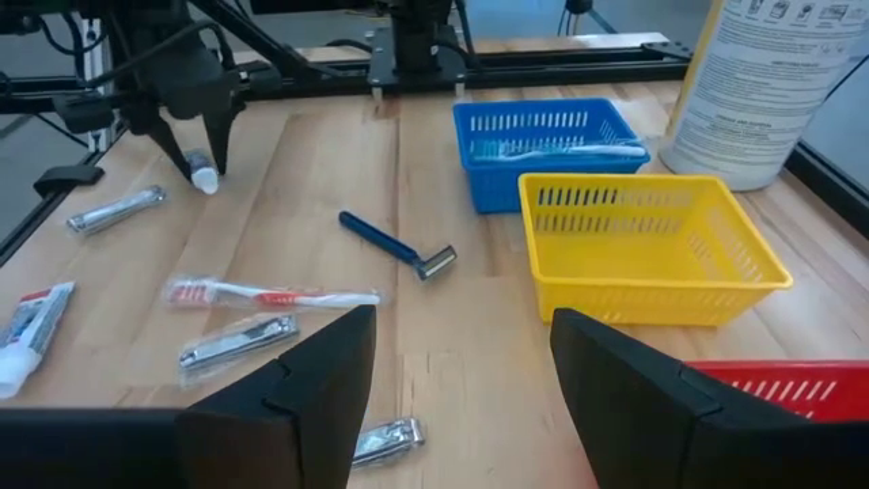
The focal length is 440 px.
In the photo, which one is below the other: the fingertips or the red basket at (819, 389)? The red basket at (819, 389) appears below the fingertips in the photo.
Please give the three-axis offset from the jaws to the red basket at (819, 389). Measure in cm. Travel 19.0cm to the right, 9.2cm down and 9.0cm forward.
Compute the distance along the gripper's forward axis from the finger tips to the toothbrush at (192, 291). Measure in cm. I'd say 20.8cm.
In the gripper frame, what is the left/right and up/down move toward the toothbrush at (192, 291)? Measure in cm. The alignment correction needed for the toothbrush at (192, 291) in the end effector's frame is 19.4cm to the left and 9.4cm down.
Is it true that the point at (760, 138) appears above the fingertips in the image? Yes.
